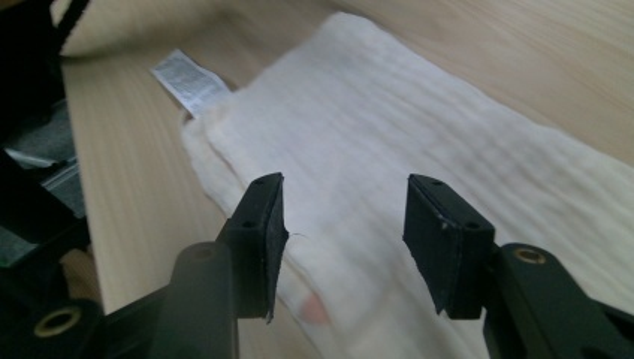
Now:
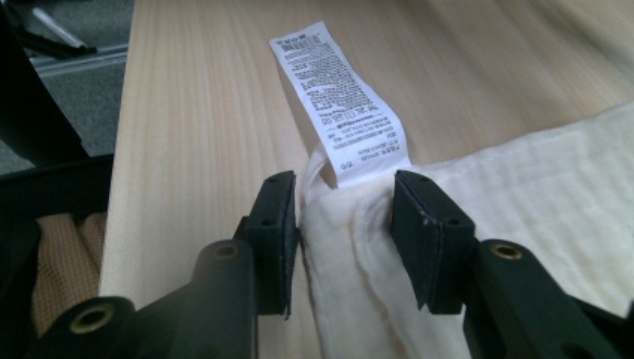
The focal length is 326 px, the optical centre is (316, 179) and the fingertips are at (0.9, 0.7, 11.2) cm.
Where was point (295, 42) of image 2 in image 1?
[165, 65]
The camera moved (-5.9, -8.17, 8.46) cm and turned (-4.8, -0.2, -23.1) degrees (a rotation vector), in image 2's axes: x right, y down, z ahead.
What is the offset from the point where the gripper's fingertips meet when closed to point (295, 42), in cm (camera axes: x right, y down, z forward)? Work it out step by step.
In image 1: (165, 65)
Lens distortion: small
With the camera's turn undone = (165, 65) rotated by (4.8, 0.2, 23.1) degrees = (225, -19)
Shift in x = 225 - 295 = -70 px
Pixels from centre = 225 - 316 = -91 px
Depth = (focal length * move right - pixels from centre * move ahead) / shift = (326 * (-5.9) - (-91) * 8.46) / (-70) = (-1923.4 - (-769.86)) / (-70) = -1153.54 / (-70) = 16.5 cm
Right of the camera = (x - centre x) * depth / focal length = (295 - 316) * 16.5 / 326 = -1.1 cm
Down from the camera = (y - centre y) * depth / focal length = (42 - 179) * 16.5 / 326 = -6.9 cm
From the fingertips = (right, down, depth) - fingertips = (-1.1, -6.9, 16.5) - (0.9, 0.7, 11.2) = (-2.0, -7.6, 5.3) cm
Between the fingers? no
